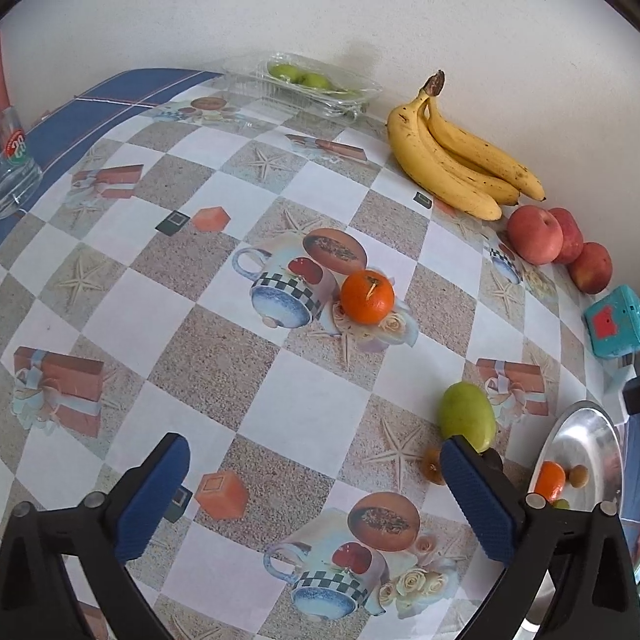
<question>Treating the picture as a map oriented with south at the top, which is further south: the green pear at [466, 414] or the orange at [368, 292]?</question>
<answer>The orange</answer>
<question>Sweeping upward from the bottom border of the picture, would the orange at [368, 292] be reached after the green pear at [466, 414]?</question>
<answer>Yes</answer>
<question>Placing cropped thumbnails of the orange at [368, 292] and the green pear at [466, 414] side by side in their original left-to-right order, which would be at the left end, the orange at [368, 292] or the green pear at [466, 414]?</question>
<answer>The orange</answer>
